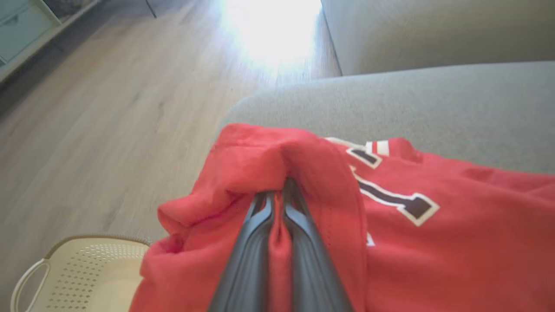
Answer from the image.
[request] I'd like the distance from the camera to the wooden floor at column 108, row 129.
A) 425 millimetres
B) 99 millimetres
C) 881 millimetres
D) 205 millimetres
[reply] C
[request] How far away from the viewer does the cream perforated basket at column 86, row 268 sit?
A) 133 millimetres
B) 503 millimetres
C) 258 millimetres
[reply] B
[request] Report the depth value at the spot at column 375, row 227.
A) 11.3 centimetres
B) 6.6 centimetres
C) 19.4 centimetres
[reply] A
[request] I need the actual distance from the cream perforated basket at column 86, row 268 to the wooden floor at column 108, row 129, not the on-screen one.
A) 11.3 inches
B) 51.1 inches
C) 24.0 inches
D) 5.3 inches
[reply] C
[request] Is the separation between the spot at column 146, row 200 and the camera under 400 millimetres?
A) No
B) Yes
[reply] A
